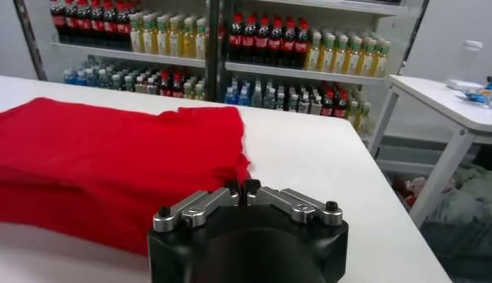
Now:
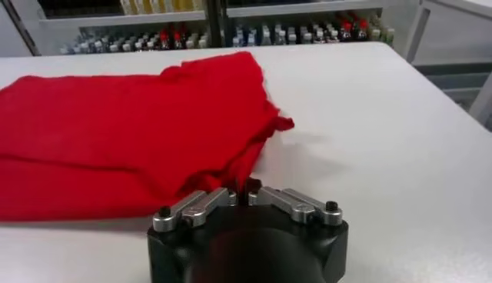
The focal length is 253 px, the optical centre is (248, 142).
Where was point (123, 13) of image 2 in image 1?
[131, 50]
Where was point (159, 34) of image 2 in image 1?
[160, 73]
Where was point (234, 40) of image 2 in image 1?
[229, 89]
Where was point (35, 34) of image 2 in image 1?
[45, 54]
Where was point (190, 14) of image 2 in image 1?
[192, 61]
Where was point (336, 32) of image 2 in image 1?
[320, 98]
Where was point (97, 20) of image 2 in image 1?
[106, 51]
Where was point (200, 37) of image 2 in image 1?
[197, 81]
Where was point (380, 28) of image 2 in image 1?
[358, 100]
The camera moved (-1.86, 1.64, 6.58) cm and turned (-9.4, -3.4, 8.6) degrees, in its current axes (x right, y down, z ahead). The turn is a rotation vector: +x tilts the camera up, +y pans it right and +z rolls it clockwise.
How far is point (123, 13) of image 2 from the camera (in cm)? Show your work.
In image 1: (131, 50)
Lens distortion: small
Corrected for the turn = (131, 50) rotated by (9.4, 3.4, -8.6) degrees = (125, 22)
Shift in y = 22 - 13 = 9 px, too small to triangulate
Depth ≈ 126.6 cm
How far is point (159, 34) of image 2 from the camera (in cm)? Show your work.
In image 1: (160, 73)
Lens distortion: small
Corrected for the turn = (160, 73) rotated by (9.4, 3.4, -8.6) degrees = (159, 42)
Shift in y = 42 - 34 = 8 px, too small to triangulate
Depth ≈ 142.1 cm
